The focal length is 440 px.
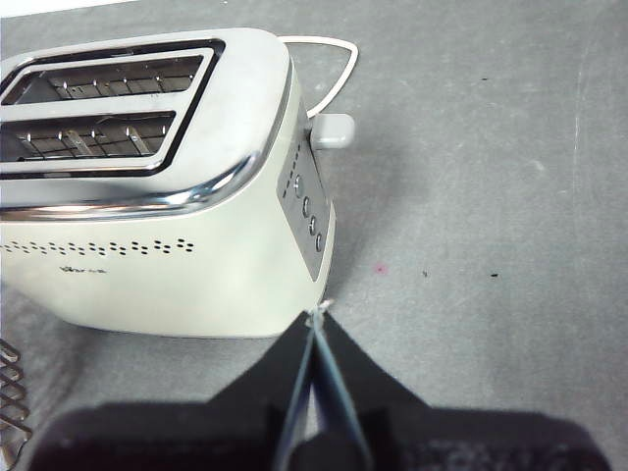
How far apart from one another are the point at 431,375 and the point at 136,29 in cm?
67.7

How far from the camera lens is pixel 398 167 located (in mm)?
432

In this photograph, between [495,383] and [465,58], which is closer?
[495,383]

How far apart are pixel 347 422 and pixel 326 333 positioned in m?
0.032

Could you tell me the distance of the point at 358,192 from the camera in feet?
1.390

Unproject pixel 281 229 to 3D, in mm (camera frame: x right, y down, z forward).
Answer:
(-24, -3, 258)

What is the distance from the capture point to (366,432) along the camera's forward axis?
7.0cm

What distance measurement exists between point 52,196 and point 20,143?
9.9 cm

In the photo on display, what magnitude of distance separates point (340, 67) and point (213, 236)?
1.245ft

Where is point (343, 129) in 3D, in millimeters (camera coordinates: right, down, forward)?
(14, -66, 277)

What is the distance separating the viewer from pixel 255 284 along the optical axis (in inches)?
10.88

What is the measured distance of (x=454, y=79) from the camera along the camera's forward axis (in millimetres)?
487

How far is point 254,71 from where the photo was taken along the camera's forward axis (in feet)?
0.838

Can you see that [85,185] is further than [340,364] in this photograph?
Yes

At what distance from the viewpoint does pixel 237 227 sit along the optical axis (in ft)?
0.760

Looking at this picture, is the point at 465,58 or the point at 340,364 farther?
the point at 465,58

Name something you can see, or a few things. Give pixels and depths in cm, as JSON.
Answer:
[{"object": "lever", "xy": [332, 130], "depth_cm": 27.8}]

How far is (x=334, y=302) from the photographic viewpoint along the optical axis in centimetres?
36.2
